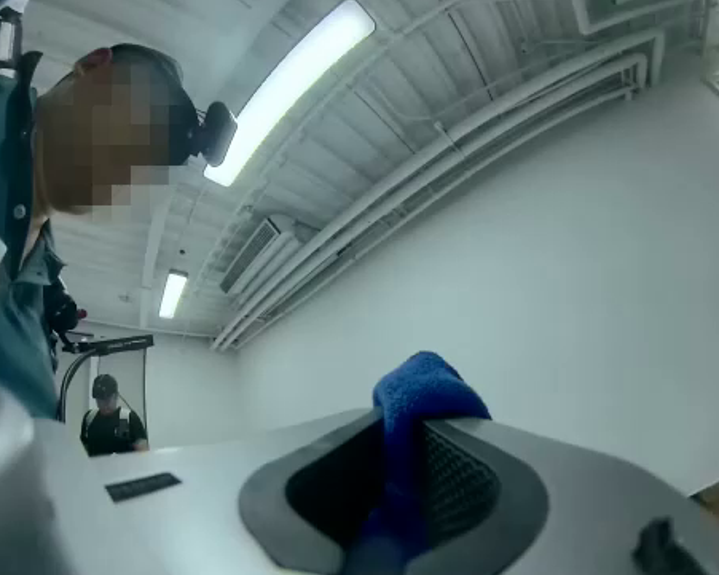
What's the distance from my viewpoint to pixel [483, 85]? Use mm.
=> roughly 1213 mm
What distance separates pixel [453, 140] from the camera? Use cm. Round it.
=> roughly 125 cm
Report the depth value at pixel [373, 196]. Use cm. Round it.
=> roughly 164 cm
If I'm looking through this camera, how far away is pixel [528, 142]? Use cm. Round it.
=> roughly 130 cm
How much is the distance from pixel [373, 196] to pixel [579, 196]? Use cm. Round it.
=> roughly 135 cm
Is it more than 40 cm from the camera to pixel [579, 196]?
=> yes
